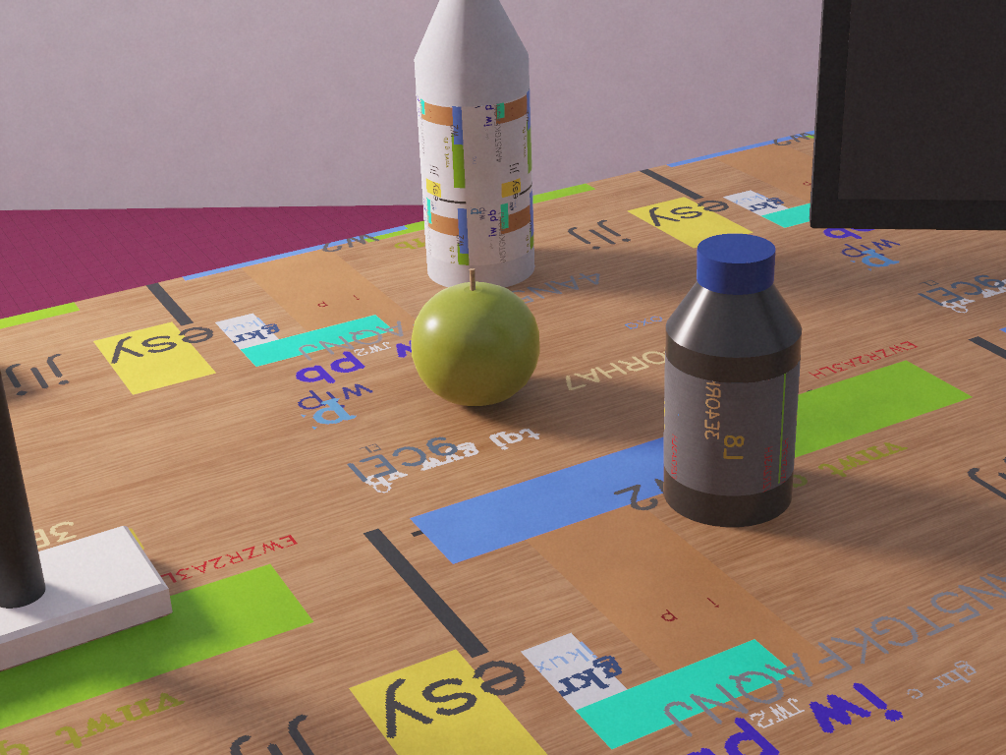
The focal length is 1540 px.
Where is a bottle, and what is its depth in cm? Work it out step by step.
Location: (731, 388)
Endpoints: (729, 526), (735, 233)
Size in pixels = sqrt((735 - 729)^2 + (526 - 233)^2) = 293 px
Physical size ≈ 11.8 cm
Distance = focal length * physical size / size in pixels = 1540 * 11.8 / 293 = 62.0 cm
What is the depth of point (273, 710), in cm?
53.1
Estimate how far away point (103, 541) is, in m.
0.60
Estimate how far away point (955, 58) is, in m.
0.52
